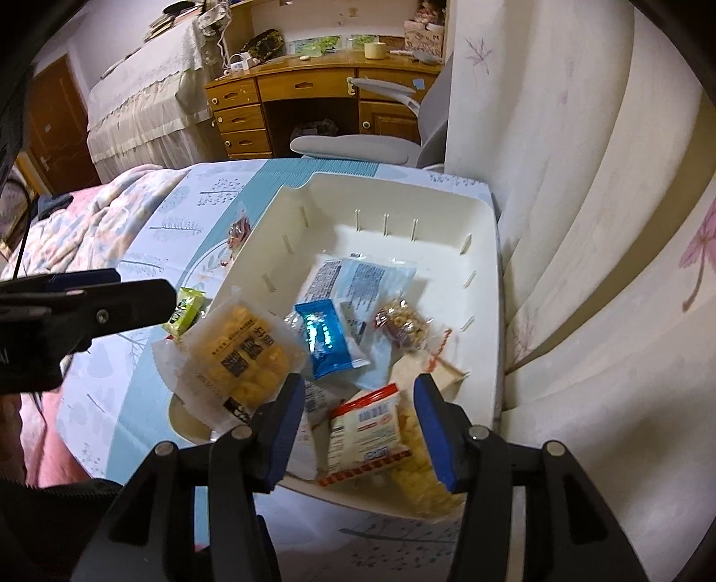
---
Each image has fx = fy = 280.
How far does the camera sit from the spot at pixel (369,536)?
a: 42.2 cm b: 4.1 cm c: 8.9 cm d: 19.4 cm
d

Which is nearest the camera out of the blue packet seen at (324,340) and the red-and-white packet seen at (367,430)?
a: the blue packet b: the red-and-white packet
b

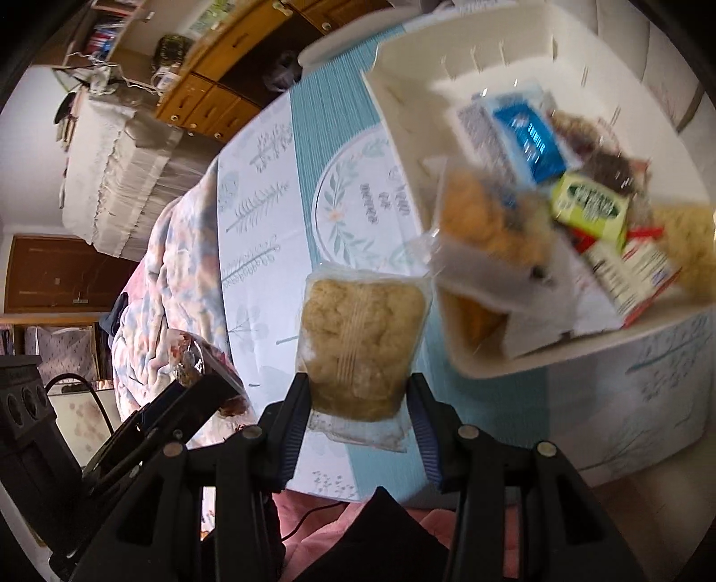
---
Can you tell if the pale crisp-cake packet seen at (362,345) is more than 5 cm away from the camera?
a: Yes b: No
a

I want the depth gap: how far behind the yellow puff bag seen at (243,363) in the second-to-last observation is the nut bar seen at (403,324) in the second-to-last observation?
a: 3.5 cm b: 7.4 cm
b

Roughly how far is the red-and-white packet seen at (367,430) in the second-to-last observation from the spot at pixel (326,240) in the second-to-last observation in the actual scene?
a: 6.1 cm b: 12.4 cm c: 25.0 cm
c

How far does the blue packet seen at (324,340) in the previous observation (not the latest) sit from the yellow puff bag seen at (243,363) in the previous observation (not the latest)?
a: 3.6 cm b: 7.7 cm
b

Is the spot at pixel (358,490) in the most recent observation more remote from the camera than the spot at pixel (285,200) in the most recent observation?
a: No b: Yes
a

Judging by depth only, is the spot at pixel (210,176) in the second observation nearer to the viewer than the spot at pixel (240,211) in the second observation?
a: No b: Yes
a

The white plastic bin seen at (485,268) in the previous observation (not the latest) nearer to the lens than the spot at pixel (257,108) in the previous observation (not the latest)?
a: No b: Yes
b

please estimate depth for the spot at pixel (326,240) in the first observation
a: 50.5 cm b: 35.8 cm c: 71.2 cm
b

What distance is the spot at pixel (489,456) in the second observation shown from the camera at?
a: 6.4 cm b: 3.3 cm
a

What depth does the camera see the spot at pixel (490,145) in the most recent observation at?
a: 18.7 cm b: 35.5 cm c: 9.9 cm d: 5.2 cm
a

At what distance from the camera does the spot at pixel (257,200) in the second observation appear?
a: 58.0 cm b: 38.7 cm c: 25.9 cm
b

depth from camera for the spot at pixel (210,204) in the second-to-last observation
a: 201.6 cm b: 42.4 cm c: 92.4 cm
b

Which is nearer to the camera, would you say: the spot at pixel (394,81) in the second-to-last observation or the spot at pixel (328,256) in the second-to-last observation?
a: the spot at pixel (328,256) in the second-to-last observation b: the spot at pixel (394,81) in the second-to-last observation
a

